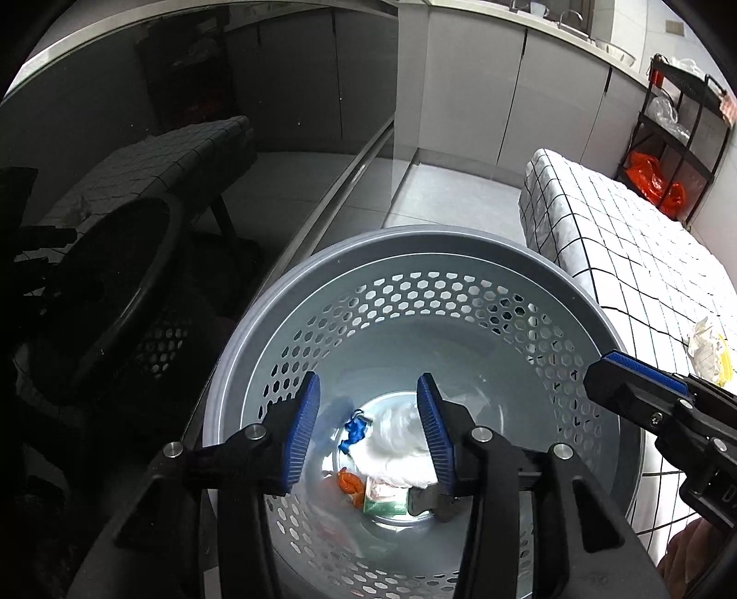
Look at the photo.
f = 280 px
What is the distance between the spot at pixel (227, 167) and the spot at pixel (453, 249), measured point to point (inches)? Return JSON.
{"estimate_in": 7.0}

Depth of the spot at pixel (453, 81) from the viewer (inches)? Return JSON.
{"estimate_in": 30.7}

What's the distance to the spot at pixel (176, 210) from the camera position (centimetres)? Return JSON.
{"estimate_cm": 13.9}

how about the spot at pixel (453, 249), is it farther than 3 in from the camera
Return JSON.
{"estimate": true}

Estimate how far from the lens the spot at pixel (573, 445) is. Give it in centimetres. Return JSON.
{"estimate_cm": 15.9}

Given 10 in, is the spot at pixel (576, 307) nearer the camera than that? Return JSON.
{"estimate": true}

